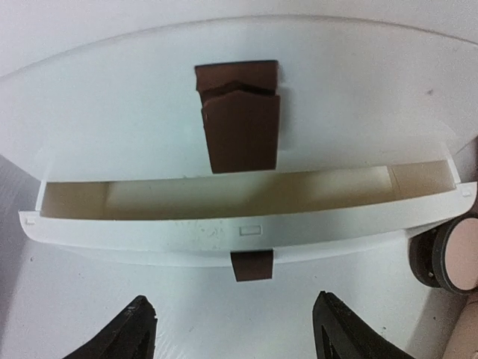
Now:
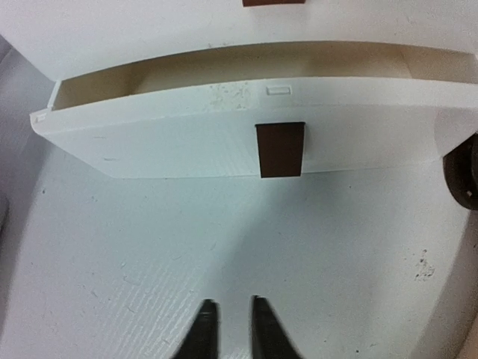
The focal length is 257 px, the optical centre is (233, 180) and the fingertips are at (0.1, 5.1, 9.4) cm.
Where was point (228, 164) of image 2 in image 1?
[205, 261]
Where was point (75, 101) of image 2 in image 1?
[62, 210]
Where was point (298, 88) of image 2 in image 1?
[268, 227]
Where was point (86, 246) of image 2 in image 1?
[75, 318]
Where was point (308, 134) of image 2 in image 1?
[277, 253]
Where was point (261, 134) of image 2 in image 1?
[235, 259]
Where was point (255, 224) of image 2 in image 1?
[228, 311]
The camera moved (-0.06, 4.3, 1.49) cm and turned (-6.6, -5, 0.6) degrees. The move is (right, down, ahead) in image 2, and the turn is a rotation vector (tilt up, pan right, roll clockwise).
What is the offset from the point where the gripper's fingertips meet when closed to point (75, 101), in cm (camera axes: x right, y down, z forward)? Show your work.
Same point in image 1: (62, 210)
Lens distortion: too large to triangulate
Estimated depth ≈ 12.3 cm
Right of the camera ≈ -9.1 cm
Down from the camera ≈ -4.5 cm
Offset = (right, down, depth) - fingertips = (-9.1, -4.5, 12.3) - (0.1, 5.1, 9.4) = (-9.2, -9.6, 2.9) cm
Is that point where the fingertips would close? no
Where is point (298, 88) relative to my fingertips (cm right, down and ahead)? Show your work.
Same point in image 1: (268, 227)
Lens distortion: small
With the camera's turn undone = (268, 227) rotated by (6.6, 5, -0.6) degrees = (291, 197)
Disparity in y = 197 - 88 = 109 px
Pixels from centre = 197 - 180 = 17 px
Depth = (focal length × move down - pixels from centre × move ahead) / disparity = (257 × 4.3 - 17 × 1.49) / 109 = (1105.1 - 25.33) / 109 = 1079.77 / 109 = 9.9 cm
Right of the camera ≈ 2.7 cm
Down from the camera ≈ -3.8 cm
Offset = (right, down, depth) - fingertips = (2.7, -3.8, 9.9) - (0.1, 5.1, 9.4) = (2.6, -8.9, 0.5) cm
Is that point where the fingertips would close? no
